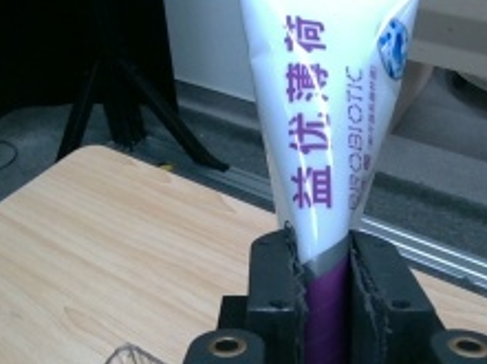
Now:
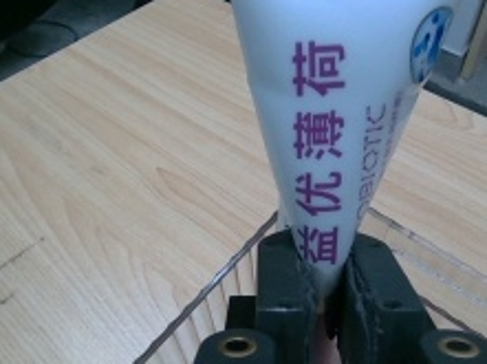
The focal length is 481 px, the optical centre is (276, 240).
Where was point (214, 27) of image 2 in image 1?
[112, 178]
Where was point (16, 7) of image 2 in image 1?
out of view
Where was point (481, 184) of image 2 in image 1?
hidden
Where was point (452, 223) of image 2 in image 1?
hidden
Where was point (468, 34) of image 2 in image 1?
hidden
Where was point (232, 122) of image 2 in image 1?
[124, 260]
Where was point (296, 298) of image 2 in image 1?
on the gripper
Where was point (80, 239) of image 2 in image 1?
out of view
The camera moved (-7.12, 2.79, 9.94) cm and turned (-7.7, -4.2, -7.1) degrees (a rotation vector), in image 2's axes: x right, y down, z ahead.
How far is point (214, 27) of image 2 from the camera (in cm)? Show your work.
In image 1: (112, 178)
Lens distortion: small
Corrected for the turn = (112, 178) rotated by (7.7, 4.2, 7.1) degrees = (159, 95)
Shift in y = 95 - 27 = 68 px
Pixels from centre = 95 - 240 = -145 px
Depth = (focal length * move down - pixels from centre * move ahead) / shift = (481 * 2.79 - (-145) * 9.94) / 68 = (1341.99 - (-1441.3)) / 68 = 2783.29 / 68 = 40.9 cm
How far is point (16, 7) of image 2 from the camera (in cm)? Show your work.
In image 1: out of view, so can't triangulate
Estimated depth ~ 130.0 cm
